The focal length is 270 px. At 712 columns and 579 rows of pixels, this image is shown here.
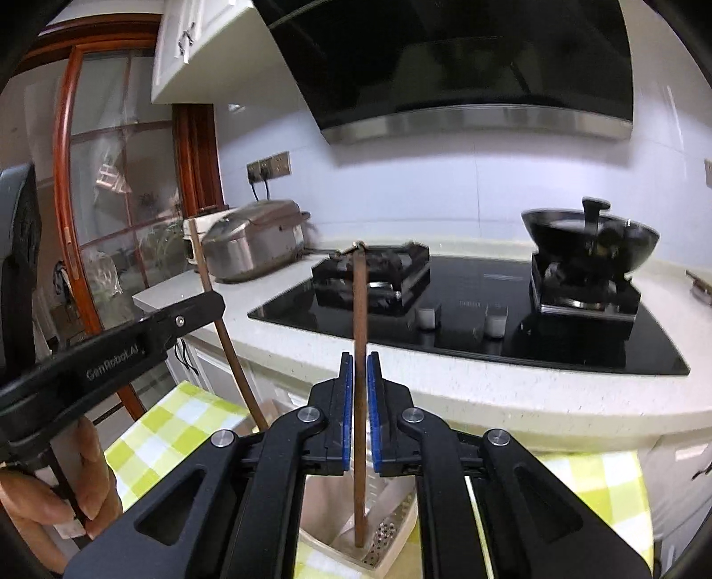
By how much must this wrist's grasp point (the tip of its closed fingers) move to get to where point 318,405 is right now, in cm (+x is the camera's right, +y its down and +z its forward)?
(-1.5, 0.2, -4.1)

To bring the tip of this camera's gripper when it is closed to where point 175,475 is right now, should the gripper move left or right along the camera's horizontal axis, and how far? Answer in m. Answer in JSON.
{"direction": "left", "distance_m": 0.050}

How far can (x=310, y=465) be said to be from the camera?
66 mm

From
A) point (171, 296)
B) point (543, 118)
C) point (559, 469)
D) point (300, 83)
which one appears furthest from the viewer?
point (171, 296)

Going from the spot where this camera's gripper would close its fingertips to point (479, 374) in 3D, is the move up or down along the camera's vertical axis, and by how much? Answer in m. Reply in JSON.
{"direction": "down", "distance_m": 0.057}

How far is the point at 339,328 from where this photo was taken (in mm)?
441

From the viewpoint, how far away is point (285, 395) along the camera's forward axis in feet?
1.61

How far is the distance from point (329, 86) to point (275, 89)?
1.469ft

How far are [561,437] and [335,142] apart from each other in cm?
88.8

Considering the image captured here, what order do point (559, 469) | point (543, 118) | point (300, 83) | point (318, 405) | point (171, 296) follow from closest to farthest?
point (318, 405)
point (559, 469)
point (543, 118)
point (300, 83)
point (171, 296)

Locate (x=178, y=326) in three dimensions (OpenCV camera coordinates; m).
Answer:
(-0.093, 0.016, 0.119)

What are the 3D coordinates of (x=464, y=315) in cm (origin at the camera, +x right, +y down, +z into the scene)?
(17.2, 3.3, 42.2)

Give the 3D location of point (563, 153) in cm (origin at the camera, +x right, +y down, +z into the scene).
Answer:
(56.1, -38.5, 51.9)

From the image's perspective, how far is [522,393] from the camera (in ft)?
0.82

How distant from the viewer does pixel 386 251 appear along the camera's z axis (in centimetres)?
61.8

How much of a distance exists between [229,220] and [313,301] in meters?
0.41

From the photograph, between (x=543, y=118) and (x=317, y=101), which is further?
(x=317, y=101)

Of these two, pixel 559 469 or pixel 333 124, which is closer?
pixel 559 469

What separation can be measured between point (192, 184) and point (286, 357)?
4.058 feet

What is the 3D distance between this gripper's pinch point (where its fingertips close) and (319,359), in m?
0.25

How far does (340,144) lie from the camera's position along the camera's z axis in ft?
2.74

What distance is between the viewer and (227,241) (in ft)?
2.33

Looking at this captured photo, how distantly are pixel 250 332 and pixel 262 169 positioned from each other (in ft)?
2.79

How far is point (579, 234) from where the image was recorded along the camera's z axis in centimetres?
30.1

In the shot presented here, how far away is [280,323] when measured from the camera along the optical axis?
48.1cm

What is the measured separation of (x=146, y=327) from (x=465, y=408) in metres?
0.29
